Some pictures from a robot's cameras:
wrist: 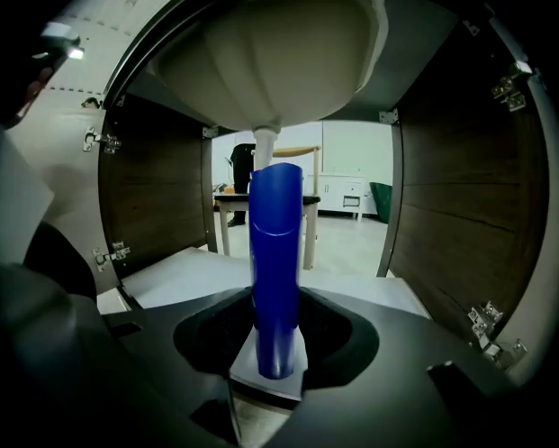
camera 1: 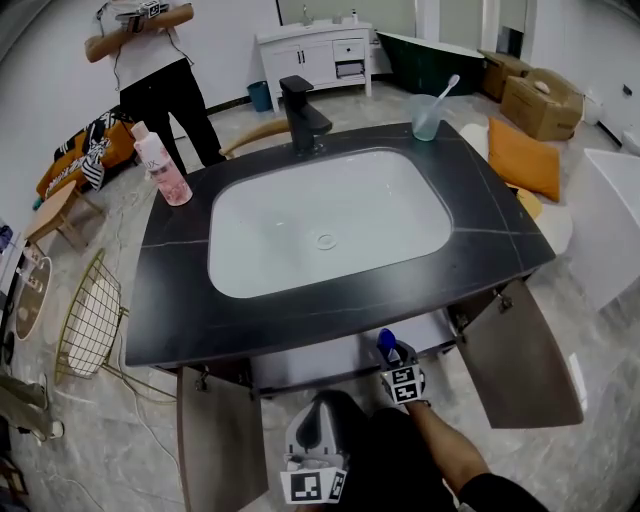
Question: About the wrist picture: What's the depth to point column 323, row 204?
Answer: It's roughly 85.5 in from the lens.

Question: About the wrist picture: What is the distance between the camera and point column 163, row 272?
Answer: It's roughly 11.7 in from the lens.

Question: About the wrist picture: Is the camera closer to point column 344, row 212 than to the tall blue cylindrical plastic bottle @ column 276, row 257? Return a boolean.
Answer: false

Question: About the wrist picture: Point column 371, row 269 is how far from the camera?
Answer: Close to 29.0 in.

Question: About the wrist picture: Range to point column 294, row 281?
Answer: 3.3 in, roughly.

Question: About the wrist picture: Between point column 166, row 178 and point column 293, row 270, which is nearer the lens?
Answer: Point column 293, row 270 is closer to the camera.

